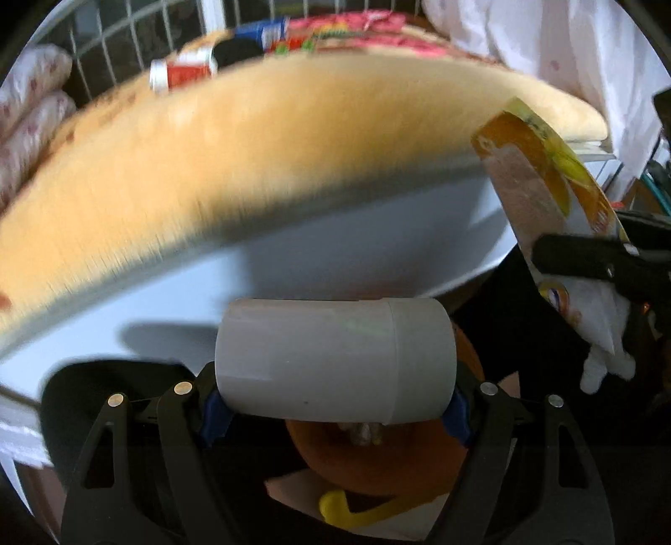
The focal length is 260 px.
The camera's distance to the surface at [233, 182] comes out to 10.8 centimeters.
Comparing the surface at [178, 285] with the surface at [515, 154], the object at greater depth is the surface at [178, 285].
Measured in 3D, the distance from the surface at [515, 154] to the surface at [469, 250] is 37.3 centimeters.
The camera sees the surface at [555, 231] at a depth of 7.5 centimeters.
Relative to the camera, the surface at [376, 316] sits at a depth of 7.9 centimeters.
Comparing how far the surface at [469, 250] and the surface at [341, 356] are from the camera, the farther is the surface at [469, 250].
Measured in 3D, the distance from the surface at [555, 231] to the surface at [376, 316] is 8.0 centimeters.
The real-world distance between the surface at [178, 285] and the surface at [341, 356] is approximately 19.1 centimeters.
